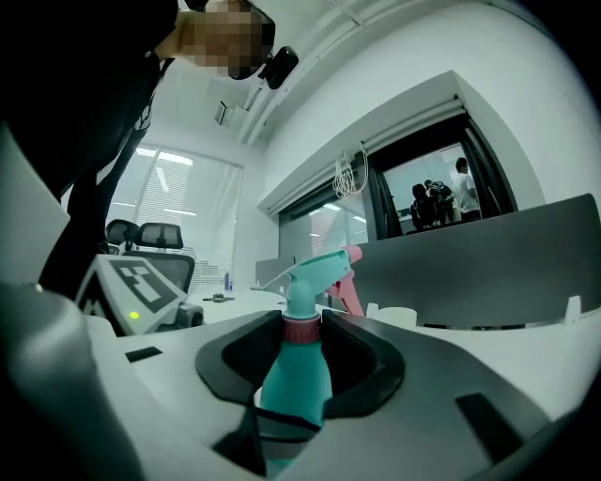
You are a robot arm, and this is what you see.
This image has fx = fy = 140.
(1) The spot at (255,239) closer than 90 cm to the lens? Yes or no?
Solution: no
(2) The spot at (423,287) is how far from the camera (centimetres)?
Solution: Roughly 28.6 cm.
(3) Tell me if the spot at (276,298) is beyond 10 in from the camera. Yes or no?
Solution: yes
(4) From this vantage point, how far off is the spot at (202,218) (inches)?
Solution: Somewhere near 58.7 in.
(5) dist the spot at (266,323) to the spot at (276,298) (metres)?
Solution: 0.799 m or so.
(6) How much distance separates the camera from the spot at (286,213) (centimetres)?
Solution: The camera is 200.4 cm from the spot at (286,213).
